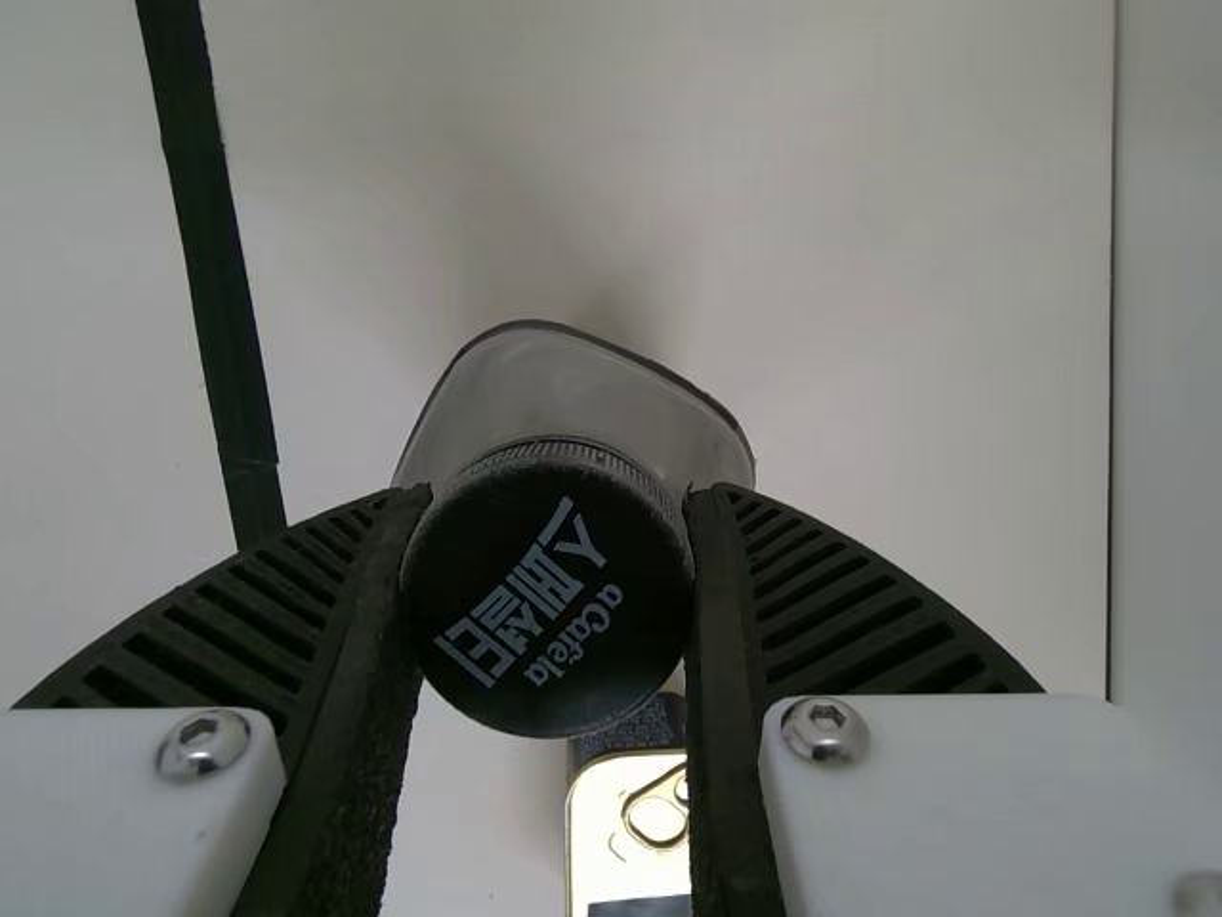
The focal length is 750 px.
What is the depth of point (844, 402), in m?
0.266
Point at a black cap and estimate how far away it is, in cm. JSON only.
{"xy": [545, 591], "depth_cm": 9.2}
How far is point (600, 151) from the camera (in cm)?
24.7
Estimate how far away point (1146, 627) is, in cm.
26.9
